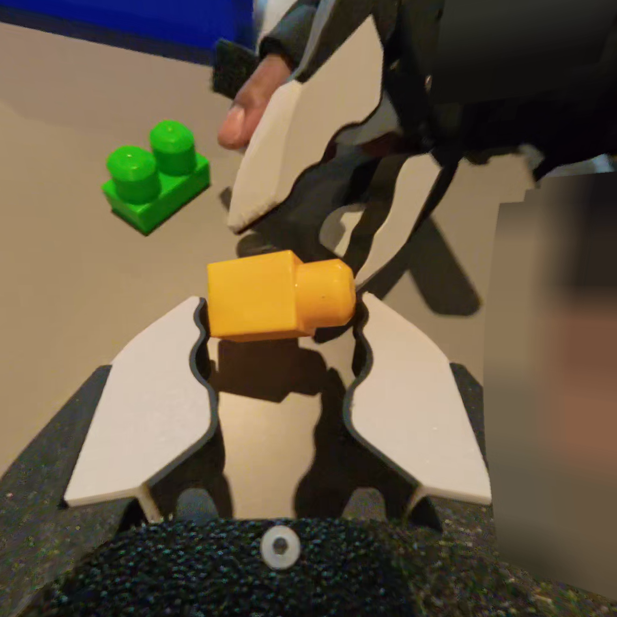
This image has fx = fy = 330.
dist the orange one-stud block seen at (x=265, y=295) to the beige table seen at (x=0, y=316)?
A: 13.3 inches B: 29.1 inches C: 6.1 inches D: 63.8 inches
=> C
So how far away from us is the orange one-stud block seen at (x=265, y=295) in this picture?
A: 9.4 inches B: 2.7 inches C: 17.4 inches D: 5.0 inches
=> D
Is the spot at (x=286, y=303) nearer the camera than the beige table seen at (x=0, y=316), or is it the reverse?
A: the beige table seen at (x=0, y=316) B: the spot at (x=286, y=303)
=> B
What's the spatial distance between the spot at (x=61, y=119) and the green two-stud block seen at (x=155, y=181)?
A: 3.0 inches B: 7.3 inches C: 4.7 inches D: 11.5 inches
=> C
